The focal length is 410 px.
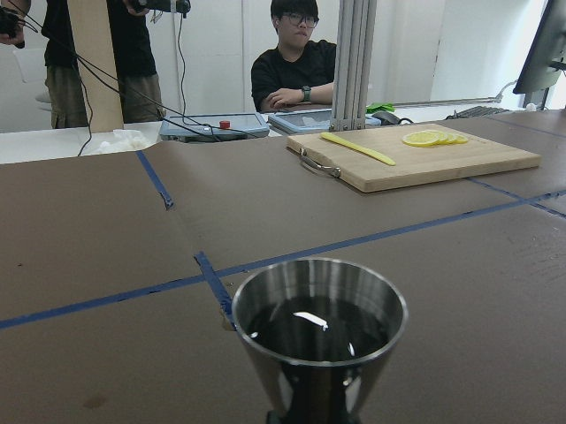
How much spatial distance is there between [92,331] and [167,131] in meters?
0.89

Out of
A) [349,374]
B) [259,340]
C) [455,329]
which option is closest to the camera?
[349,374]

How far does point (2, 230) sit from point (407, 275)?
396mm

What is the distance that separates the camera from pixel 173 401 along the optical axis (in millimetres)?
232

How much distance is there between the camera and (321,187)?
54.1 cm

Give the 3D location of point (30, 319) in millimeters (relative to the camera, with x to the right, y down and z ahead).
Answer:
(-180, 75, 292)

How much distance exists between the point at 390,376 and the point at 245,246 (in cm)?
18.7

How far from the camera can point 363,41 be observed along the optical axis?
2.418 feet

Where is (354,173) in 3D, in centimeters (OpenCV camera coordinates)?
(9.2, -5.3, 53.7)

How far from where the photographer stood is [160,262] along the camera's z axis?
365 mm

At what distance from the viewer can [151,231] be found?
16.44 inches

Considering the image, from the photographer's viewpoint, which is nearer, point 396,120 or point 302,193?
point 302,193

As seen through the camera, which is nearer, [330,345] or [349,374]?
[349,374]

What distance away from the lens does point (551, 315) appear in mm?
308

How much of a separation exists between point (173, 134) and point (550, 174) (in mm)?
846

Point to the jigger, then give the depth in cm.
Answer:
(318, 332), 18.6 cm

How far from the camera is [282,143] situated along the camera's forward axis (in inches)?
28.79

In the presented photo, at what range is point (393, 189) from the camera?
539mm
